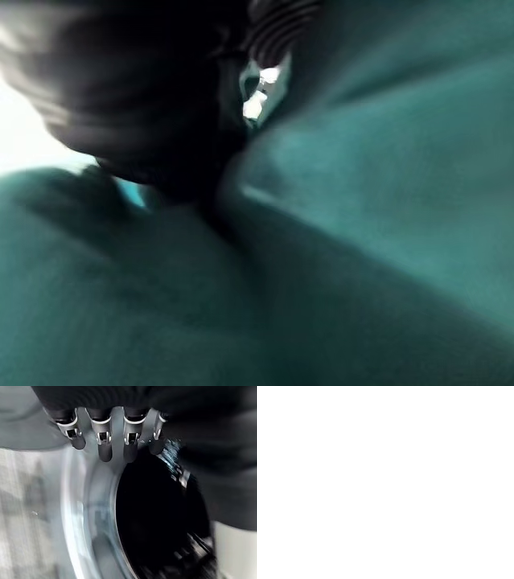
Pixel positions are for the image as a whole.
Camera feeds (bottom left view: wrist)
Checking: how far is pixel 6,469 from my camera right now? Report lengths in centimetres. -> 50.6 cm
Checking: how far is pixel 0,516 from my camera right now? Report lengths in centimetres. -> 47.9 cm
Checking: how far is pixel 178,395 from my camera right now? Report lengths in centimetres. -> 6.5 cm
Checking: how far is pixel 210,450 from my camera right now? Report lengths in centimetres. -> 7.0 cm
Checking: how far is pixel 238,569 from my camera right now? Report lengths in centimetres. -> 8.6 cm
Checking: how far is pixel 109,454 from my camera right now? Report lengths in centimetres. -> 16.4 cm
